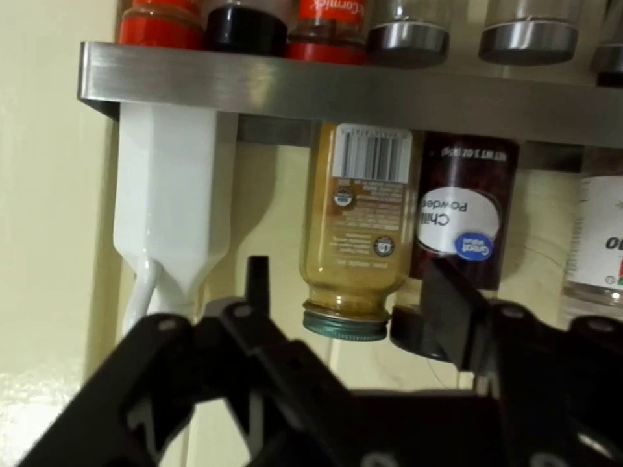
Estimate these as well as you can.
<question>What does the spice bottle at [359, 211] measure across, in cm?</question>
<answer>approximately 4.9 centimetres</answer>
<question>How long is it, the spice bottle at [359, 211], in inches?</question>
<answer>approximately 3.9 inches</answer>
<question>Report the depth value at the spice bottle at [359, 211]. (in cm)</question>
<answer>approximately 21.6 centimetres</answer>
